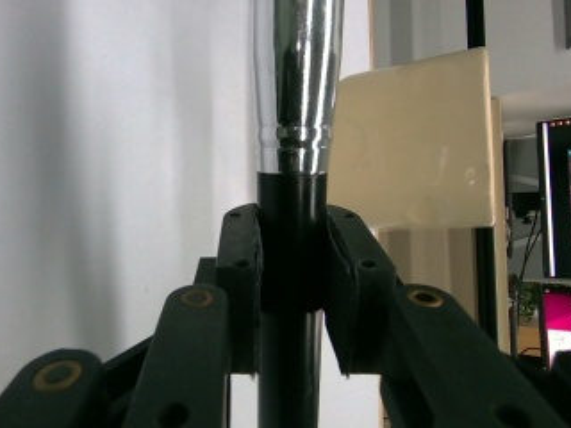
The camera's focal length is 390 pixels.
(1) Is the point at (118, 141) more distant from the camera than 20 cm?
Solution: no
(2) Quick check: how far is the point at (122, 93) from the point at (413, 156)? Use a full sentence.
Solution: The point at (122, 93) and the point at (413, 156) are 12.7 cm apart.
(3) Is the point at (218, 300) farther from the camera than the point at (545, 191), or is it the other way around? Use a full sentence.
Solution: Out of the point at (218, 300) and the point at (545, 191), the one further from the camera is the point at (545, 191).
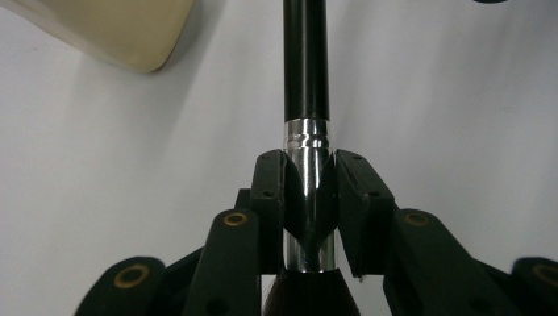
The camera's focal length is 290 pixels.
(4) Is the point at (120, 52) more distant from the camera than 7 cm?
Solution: yes
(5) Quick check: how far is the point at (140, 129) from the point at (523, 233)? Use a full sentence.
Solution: The point at (140, 129) and the point at (523, 233) are 24.6 cm apart.
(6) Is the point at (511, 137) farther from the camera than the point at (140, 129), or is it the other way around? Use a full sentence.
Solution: Out of the point at (511, 137) and the point at (140, 129), the one further from the camera is the point at (140, 129).
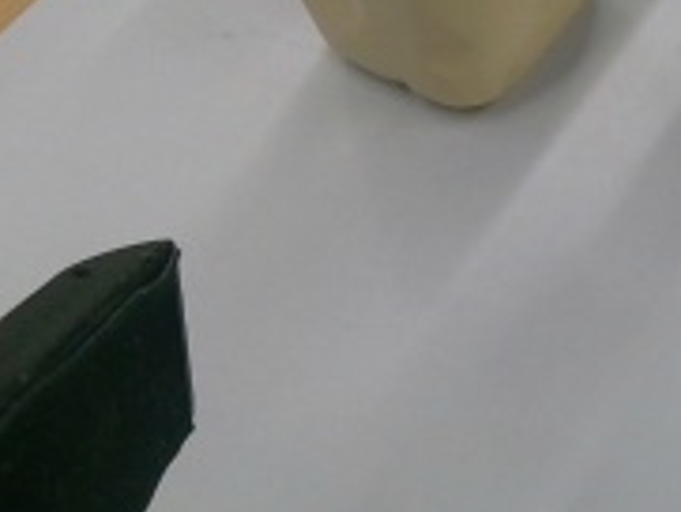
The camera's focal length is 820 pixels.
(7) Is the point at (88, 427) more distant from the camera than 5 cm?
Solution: yes
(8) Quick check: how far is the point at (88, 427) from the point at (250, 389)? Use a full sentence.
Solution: The point at (88, 427) and the point at (250, 389) are 17.3 cm apart.
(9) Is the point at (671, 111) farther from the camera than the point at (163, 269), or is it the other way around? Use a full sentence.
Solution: Out of the point at (671, 111) and the point at (163, 269), the one further from the camera is the point at (671, 111).
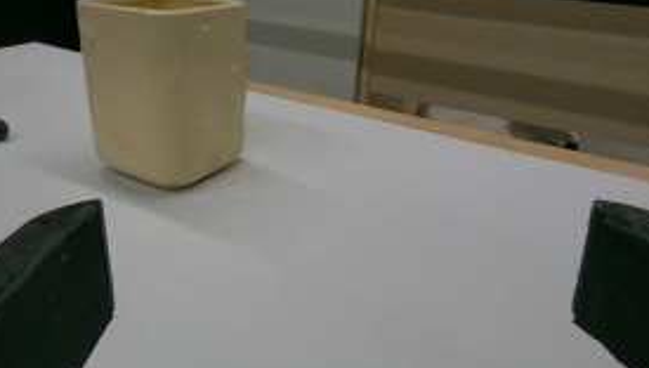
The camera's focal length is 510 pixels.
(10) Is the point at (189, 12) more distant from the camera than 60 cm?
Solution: no
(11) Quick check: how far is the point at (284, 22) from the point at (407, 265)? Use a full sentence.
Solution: The point at (284, 22) and the point at (407, 265) are 147.7 cm apart.
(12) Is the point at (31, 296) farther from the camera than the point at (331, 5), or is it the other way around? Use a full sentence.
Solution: Out of the point at (31, 296) and the point at (331, 5), the one further from the camera is the point at (331, 5).
